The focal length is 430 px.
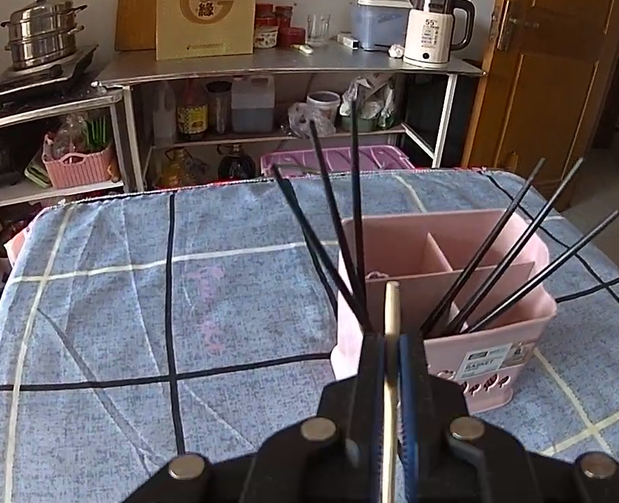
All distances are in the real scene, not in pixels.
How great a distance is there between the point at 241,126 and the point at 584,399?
1.420 metres

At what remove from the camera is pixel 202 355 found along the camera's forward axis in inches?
14.40

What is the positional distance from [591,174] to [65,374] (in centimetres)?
293.5

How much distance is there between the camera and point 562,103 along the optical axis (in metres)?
1.450

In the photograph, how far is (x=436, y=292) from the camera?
286 millimetres

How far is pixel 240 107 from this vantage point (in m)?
1.454

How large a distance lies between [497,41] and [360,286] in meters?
1.304

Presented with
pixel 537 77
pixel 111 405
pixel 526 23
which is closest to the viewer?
pixel 111 405

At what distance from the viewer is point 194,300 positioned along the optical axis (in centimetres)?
41.7

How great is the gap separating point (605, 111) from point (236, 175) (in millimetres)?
2763

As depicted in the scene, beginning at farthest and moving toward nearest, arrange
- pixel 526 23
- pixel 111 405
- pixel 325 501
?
pixel 526 23, pixel 111 405, pixel 325 501

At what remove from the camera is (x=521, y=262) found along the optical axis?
30.2 centimetres

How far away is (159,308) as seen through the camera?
40.8 centimetres

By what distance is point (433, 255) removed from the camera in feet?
1.010

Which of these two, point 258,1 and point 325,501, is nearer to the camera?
point 325,501

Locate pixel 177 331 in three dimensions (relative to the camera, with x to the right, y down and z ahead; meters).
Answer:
(-0.126, 0.075, 0.383)

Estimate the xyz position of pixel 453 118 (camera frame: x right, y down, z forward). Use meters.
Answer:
(0.496, -0.470, 1.380)

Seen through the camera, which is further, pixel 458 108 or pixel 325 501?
pixel 458 108

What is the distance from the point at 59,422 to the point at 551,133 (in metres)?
1.861

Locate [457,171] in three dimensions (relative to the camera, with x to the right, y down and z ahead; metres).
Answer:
(0.238, -0.131, 0.652)

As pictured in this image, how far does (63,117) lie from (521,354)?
1.324 m

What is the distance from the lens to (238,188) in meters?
0.575

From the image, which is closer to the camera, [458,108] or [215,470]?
[215,470]
